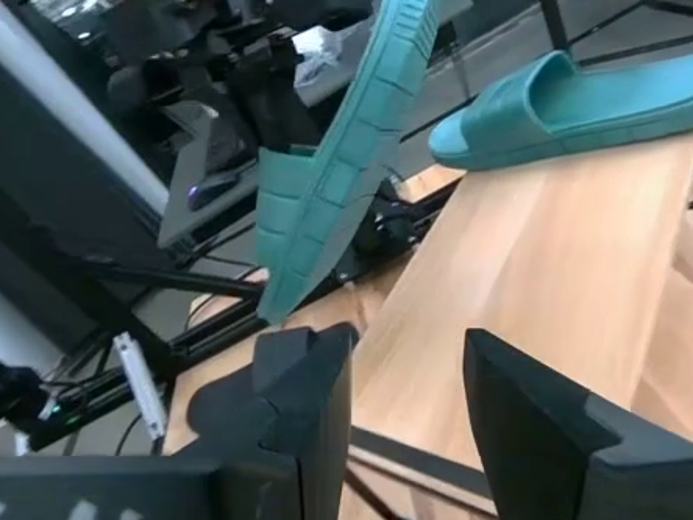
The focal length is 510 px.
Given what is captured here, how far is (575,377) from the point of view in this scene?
0.279 metres

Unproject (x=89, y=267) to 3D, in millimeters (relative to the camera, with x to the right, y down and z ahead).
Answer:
(-333, 10, 666)

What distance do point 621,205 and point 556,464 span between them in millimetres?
343

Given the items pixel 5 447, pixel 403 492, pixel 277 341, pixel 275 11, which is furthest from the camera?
pixel 5 447

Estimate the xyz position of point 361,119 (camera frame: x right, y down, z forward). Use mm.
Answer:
(9, -84, 304)

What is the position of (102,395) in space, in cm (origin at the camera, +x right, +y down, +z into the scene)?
(-39.1, 21.8, 82.1)

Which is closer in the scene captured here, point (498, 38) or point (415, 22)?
point (415, 22)

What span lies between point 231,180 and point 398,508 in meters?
0.802

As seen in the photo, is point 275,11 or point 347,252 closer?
point 275,11

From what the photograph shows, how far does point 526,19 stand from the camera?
3407 mm

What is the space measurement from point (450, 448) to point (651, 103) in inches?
11.86

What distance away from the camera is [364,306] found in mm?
673

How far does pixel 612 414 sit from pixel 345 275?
64.8 cm

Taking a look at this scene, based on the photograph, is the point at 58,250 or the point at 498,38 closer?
the point at 58,250

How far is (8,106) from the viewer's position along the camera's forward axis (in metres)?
2.981

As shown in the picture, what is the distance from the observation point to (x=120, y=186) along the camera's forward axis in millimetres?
3361

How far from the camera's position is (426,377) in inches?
13.03

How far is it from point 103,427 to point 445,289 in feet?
2.101

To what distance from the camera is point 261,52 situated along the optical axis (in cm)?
33.5

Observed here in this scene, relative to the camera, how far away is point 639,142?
394 mm

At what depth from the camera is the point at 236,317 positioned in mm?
782

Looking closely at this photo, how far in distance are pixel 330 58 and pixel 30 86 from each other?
9.287 feet

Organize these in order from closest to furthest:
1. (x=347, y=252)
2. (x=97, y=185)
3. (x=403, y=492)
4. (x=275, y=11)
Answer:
(x=275, y=11) → (x=403, y=492) → (x=347, y=252) → (x=97, y=185)
